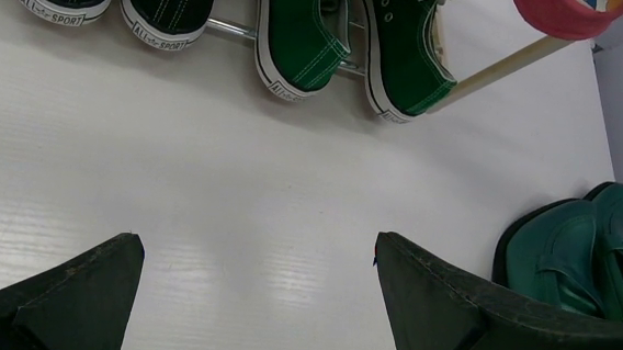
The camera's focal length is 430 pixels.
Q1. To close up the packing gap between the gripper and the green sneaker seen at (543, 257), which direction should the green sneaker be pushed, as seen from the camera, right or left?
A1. left

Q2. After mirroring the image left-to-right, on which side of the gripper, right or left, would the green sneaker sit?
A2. left

